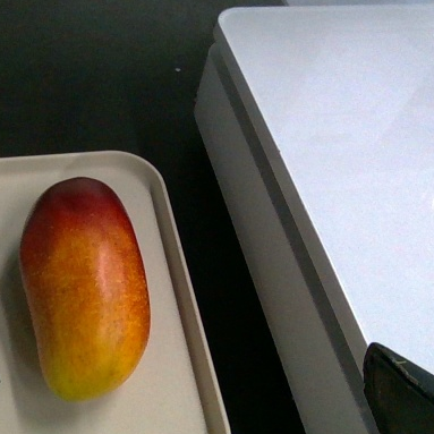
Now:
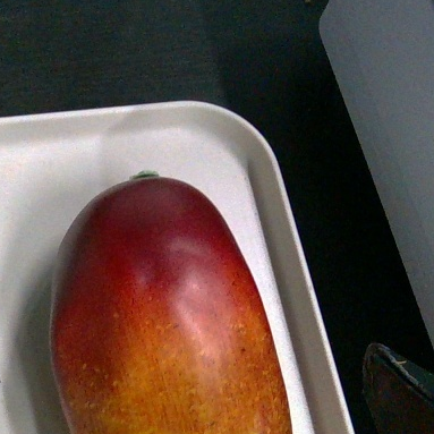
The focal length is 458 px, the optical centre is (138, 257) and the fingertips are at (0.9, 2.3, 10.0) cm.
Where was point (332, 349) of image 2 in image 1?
[192, 283]
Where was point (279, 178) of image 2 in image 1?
[165, 193]
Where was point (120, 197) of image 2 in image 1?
[61, 183]
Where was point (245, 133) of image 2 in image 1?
[147, 169]
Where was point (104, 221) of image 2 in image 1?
[51, 194]
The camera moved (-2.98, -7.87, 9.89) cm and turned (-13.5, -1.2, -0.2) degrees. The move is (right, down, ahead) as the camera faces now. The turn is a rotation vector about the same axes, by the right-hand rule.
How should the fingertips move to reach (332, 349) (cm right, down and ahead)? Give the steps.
In image 1: (192, 283)
Lens distortion: small
Without the rotation = (192, 283) rotated by (13.5, 1.2, 0.2) degrees = (203, 174)
Shift in y = 174 − 349 = -175 px
Pixels from centre = 174 − 257 = -83 px
Depth = (focal length × move down − pixels from centre × move ahead) ÷ shift = (458 × (-7.87) − (-83) × 9.89) ÷ (-175) = (-3604.46 − (-820.87)) ÷ (-175) = -2783.59 ÷ (-175) = 15.9 cm
Right of the camera = (x − centre x) × depth ÷ focal length = (332 − 138) × 15.9 ÷ 458 = 6.7 cm
Down from the camera = (y − centre y) × depth ÷ focal length = (349 − 257) × 15.9 ÷ 458 = 3.2 cm
Offset = (right, down, depth) − fingertips = (6.7, 3.2, 15.9) − (0.9, 2.3, 10.0) = (5.8, 0.9, 5.9) cm
Would closing now pinch that exact spot? no
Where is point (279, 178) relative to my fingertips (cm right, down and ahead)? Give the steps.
In image 1: (165, 193)
Lens distortion: small
Without the rotation = (165, 193) rotated by (13.5, 1.2, 0.2) degrees = (177, 77)
Shift in x = 177 − 279 = -102 px
Pixels from centre = 177 − 138 = 39 px
Depth = (focal length × move right − pixels from centre × move ahead) ÷ shift = (458 × (-2.98) − 39 × 9.89) ÷ (-102) = (-1364.84 − 385.71) ÷ (-102) = -1750.55 ÷ (-102) = 17.2 cm
Right of the camera = (x − centre x) × depth ÷ focal length = (279 − 138) × 17.2 ÷ 458 = 5.3 cm
Down from the camera = (y − centre y) × depth ÷ focal length = (178 − 257) × 17.2 ÷ 458 = -3.0 cm
Offset = (right, down, depth) − fingertips = (5.3, -3.0, 17.2) − (0.9, 2.3, 10.0) = (4.4, -5.3, 7.2) cm
Would closing now pinch that exact spot? no
